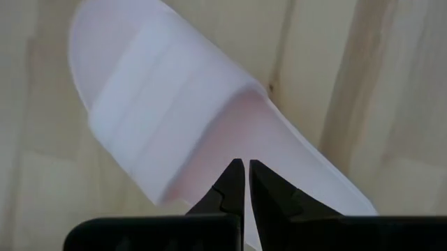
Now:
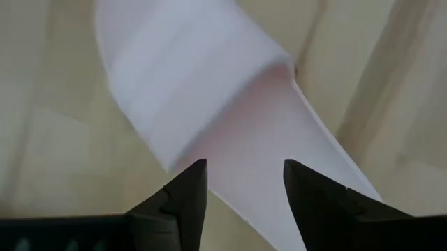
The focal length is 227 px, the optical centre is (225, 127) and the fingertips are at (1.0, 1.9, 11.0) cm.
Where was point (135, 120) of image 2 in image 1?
[118, 158]
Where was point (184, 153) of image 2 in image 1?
[171, 183]
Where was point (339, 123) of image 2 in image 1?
[319, 132]
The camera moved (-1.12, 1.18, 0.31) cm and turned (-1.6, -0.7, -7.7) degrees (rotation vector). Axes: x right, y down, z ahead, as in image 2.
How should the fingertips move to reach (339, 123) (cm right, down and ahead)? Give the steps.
In image 1: (319, 132)
Lens distortion: small
Without the rotation = (319, 132) rotated by (1.6, 0.7, 7.7) degrees = (321, 138)
Parallax in x = 321 - 339 = -18 px
Pixels from centre = 321 - 225 = 96 px
Depth = (focal length * move right - pixels from centre * move ahead) / parallax = (227 * (-1.12) - 96 * 0.31) / (-18) = (-254.24 - 29.76) / (-18) = -284 / (-18) = 15.8 cm
Right of the camera = (x - centre x) * depth / focal length = (339 - 225) * 15.8 / 227 = 7.9 cm
Down from the camera = (y - centre y) * depth / focal length = (123 - 127) * 15.8 / 227 = -0.3 cm
From the fingertips = (right, down, depth) - fingertips = (7.9, -0.3, 15.8) - (1.0, 1.9, 11.0) = (6.9, -2.2, 4.8) cm
Is that point where the fingertips would close? no
